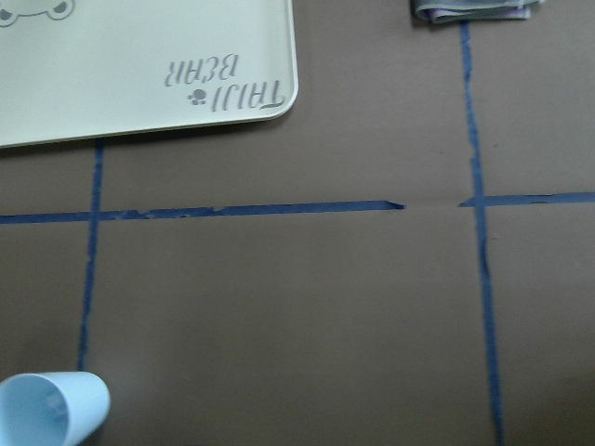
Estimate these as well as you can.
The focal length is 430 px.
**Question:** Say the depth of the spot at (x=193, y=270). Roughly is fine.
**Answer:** ~43 cm.

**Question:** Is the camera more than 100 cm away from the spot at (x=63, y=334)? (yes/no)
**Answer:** No.

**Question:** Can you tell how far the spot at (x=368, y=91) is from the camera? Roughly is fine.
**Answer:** ~46 cm.

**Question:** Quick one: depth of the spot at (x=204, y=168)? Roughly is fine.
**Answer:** ~45 cm.

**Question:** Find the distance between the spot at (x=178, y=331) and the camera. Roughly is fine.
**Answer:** ~42 cm.

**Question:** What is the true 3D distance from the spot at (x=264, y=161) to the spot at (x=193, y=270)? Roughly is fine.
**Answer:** ~13 cm.

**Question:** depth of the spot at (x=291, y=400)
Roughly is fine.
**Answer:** ~40 cm.

